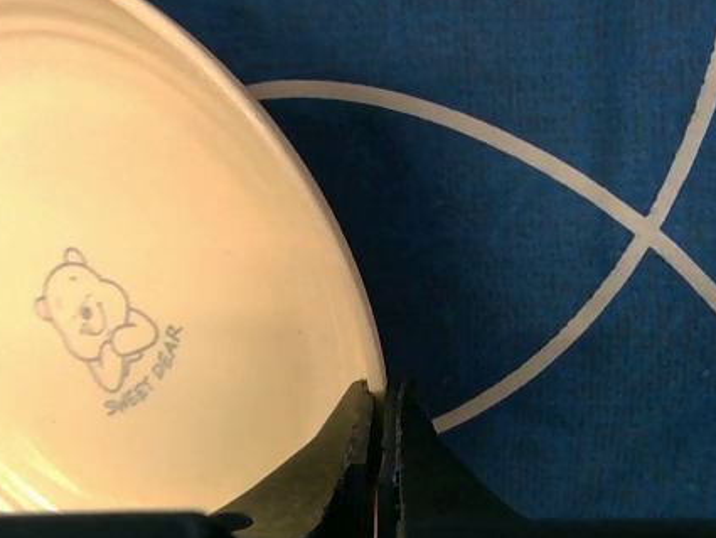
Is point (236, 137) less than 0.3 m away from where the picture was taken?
yes
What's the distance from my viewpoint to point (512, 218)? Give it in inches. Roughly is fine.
approximately 7 in
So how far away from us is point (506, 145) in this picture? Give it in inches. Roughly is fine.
approximately 7 in
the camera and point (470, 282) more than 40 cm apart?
no
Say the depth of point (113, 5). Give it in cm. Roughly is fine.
approximately 15 cm
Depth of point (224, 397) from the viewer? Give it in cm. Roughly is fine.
approximately 19 cm
